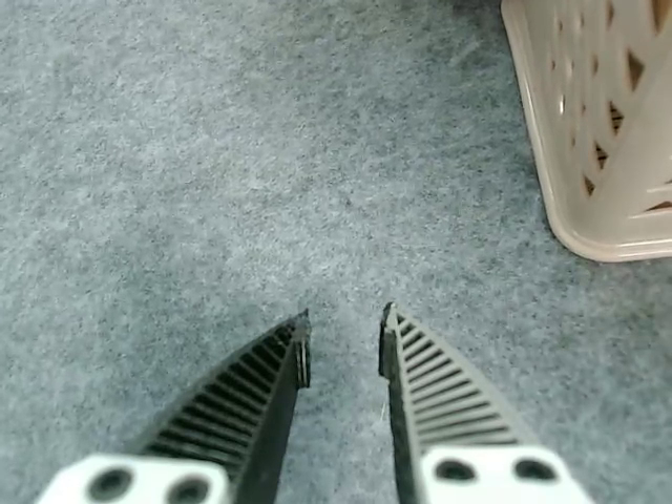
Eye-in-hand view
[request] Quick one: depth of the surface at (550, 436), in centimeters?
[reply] Around 14.0 centimeters
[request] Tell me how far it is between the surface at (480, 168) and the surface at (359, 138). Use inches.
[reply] Around 2.1 inches
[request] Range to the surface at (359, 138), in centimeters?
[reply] Around 20.2 centimeters
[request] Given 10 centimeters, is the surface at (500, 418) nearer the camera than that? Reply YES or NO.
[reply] YES
